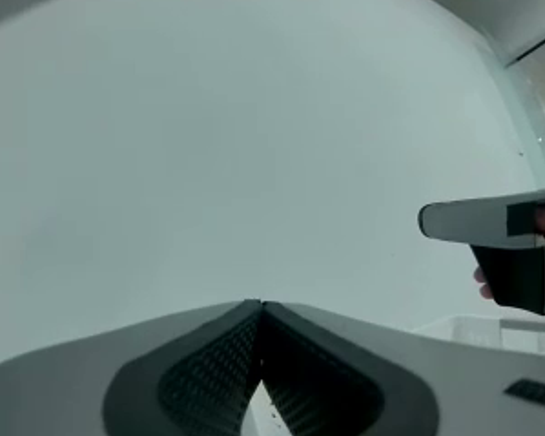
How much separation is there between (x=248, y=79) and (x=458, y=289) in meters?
0.82

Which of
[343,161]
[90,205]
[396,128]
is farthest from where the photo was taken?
[396,128]

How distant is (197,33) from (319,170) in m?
0.45

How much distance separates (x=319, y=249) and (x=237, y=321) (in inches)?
19.09

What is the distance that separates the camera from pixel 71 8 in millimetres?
445

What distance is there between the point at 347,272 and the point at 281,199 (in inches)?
8.34

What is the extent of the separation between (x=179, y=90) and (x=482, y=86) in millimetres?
1604

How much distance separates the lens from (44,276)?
367 mm

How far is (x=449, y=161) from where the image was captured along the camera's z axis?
85.3 cm

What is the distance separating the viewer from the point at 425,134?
0.83 meters

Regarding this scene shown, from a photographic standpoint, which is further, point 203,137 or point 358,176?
point 358,176

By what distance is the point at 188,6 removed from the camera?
57.3cm

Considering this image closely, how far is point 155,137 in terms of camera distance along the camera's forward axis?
48.2cm

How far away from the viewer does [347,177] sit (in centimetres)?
64.3

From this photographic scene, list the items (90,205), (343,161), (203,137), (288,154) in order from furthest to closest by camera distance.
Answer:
(343,161), (288,154), (203,137), (90,205)

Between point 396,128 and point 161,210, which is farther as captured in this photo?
point 396,128

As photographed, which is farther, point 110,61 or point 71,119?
point 110,61

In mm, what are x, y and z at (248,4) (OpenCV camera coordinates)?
(-66, -621, 655)

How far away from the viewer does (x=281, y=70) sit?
0.64m

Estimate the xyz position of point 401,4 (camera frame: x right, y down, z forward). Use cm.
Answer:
(68.3, -106.4, 107.7)

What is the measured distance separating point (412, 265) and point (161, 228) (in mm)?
599

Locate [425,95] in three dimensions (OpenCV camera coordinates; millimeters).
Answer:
(585, -443, 897)

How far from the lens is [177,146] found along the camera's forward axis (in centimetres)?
49.6
